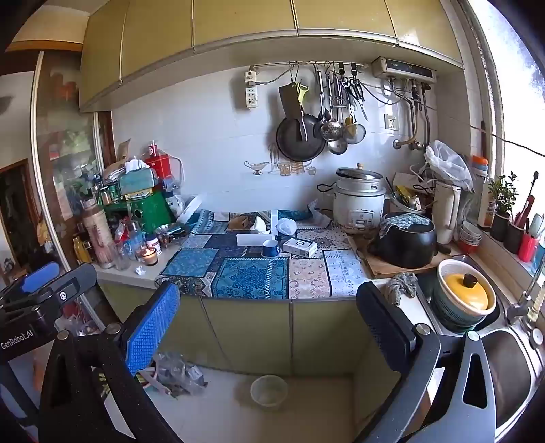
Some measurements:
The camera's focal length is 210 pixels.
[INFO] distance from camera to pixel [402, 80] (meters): 0.697
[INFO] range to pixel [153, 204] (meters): 0.930
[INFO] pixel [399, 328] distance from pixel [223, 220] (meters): 1.126
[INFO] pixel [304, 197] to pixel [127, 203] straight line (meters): 0.913
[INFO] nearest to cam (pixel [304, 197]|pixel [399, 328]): pixel [399, 328]
